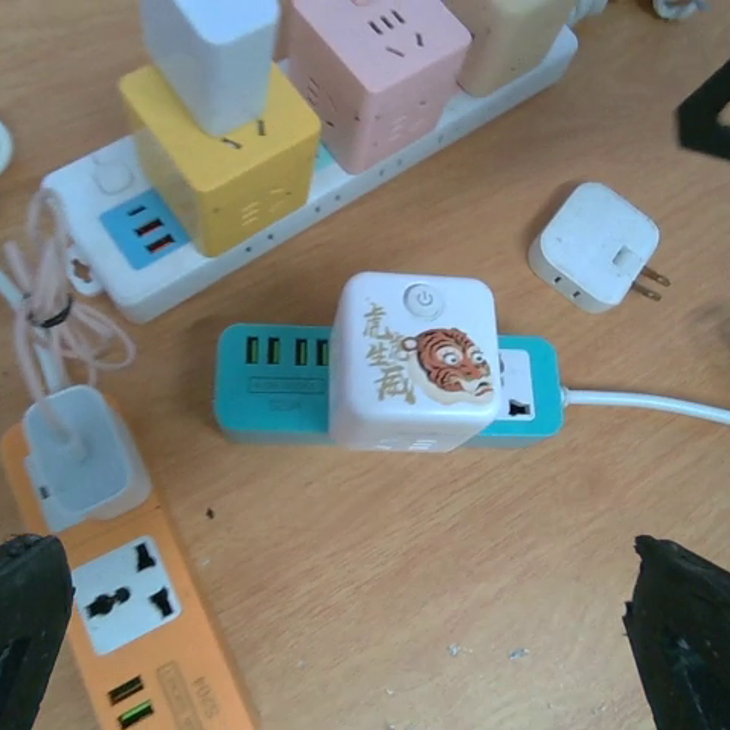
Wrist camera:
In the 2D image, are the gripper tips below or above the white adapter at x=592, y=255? Below.
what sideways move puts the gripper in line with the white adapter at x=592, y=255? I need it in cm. Right: 13.0 cm.
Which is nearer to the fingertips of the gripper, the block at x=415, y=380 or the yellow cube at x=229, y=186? The block.
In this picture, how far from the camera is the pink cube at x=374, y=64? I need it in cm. Approximately 24.6 cm.
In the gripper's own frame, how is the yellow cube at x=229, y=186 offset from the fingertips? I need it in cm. Left: 4.6 cm / up: 3.3 cm / forward: 16.2 cm.
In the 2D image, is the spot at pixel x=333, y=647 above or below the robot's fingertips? Below.
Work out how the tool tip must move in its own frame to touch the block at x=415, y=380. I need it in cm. Right: 2.3 cm / down: 2.4 cm / forward: 11.2 cm.
